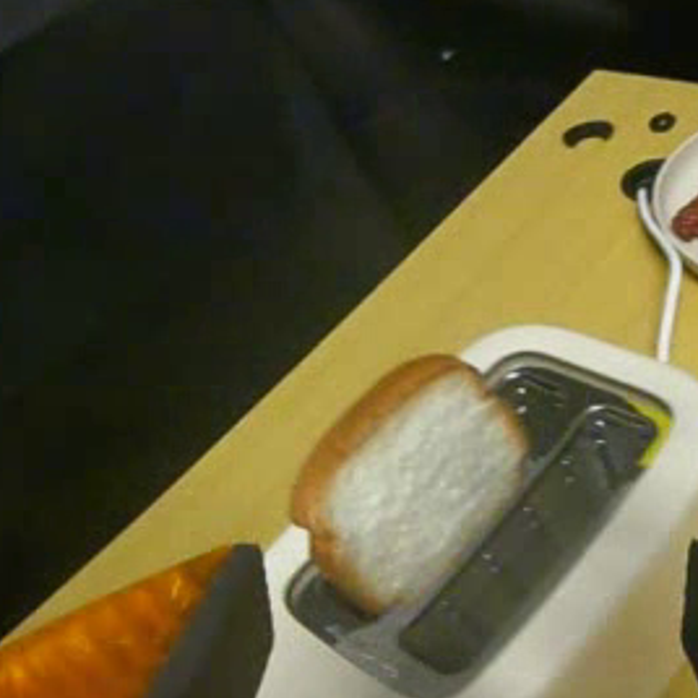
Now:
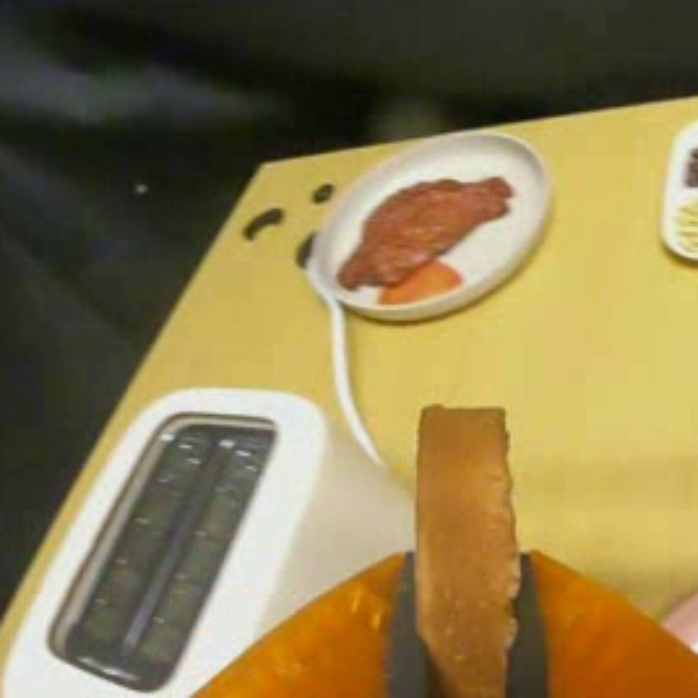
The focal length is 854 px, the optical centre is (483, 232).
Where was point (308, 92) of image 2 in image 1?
[665, 10]
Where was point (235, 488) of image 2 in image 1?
[598, 476]
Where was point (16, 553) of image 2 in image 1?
[180, 398]
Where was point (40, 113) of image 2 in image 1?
out of view
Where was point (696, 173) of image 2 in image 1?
out of view
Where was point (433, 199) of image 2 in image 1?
out of view
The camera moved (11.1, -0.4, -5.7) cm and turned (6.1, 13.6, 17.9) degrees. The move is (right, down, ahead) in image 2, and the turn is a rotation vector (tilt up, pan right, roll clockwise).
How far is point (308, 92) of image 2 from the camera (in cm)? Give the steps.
Same point in image 1: (665, 10)
Lens distortion: too large to triangulate
Estimated depth ≈ 84.7 cm
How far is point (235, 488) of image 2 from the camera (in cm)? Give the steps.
Same point in image 1: (598, 476)
Lens distortion: too large to triangulate
Estimated depth ≈ 33.3 cm
